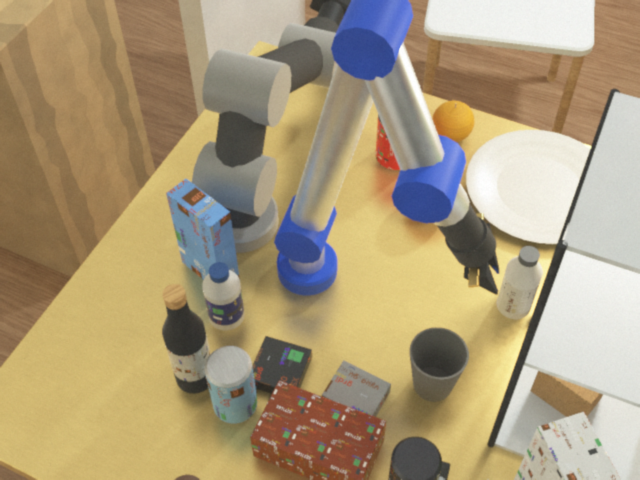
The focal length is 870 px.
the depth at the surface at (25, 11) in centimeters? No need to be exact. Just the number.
178
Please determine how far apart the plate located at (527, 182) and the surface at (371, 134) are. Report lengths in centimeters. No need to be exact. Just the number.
30
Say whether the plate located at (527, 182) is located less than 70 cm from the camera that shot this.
no
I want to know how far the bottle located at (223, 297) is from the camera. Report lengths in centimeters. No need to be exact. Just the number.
131
